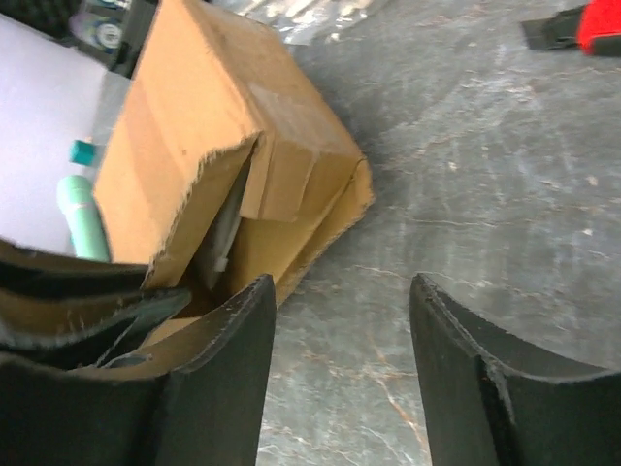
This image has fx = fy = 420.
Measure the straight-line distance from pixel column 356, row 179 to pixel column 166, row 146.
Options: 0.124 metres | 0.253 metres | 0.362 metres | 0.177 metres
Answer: 0.124 metres
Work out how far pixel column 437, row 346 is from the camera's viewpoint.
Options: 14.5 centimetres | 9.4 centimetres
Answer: 9.4 centimetres
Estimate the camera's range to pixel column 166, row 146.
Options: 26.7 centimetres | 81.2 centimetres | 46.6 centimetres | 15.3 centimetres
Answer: 26.7 centimetres
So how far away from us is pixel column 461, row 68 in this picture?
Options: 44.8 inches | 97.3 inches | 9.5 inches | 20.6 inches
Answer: 9.5 inches
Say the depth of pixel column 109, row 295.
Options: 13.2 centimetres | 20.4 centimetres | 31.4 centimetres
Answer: 20.4 centimetres
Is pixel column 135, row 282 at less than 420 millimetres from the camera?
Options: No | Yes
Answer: Yes
